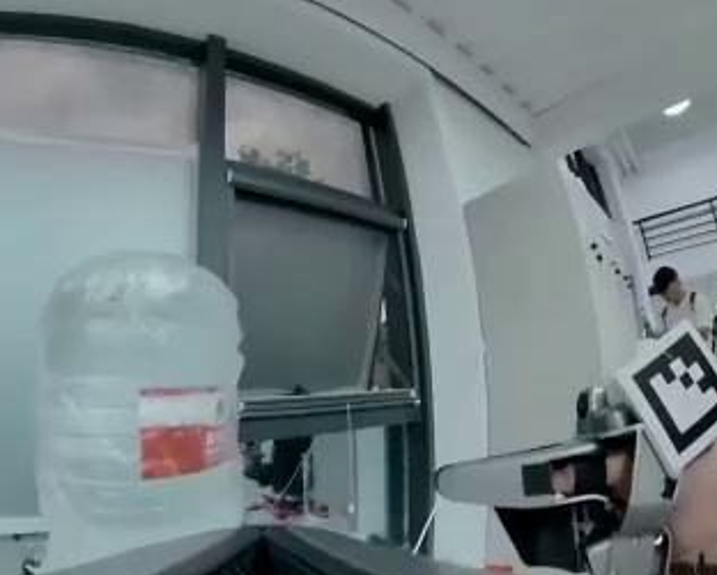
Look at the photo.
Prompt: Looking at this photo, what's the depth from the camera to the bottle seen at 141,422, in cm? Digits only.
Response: 28.6

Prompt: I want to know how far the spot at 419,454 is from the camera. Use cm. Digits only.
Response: 140.5

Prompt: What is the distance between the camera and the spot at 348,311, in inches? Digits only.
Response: 56.6

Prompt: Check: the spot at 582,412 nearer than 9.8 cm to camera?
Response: no

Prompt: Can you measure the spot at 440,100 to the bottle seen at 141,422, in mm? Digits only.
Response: 1890

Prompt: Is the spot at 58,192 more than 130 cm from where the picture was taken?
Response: no

